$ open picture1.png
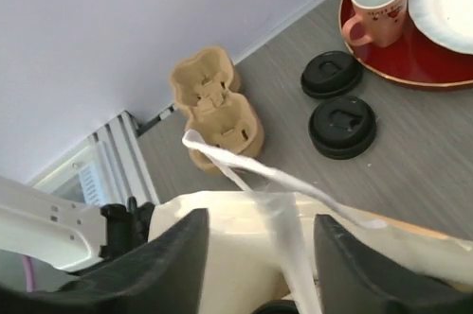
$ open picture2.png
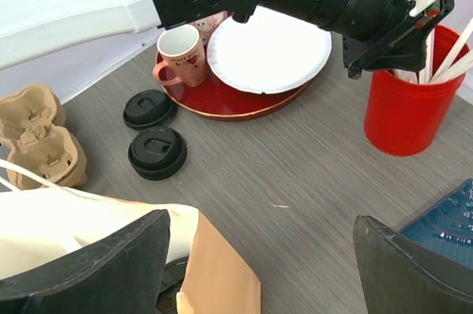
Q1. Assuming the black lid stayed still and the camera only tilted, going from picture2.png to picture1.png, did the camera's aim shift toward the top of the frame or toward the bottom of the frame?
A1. Toward the bottom of the frame.

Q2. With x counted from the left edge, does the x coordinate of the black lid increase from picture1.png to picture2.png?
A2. No.

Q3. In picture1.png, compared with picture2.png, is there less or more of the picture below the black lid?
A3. More.

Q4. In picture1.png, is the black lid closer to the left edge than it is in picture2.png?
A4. No.

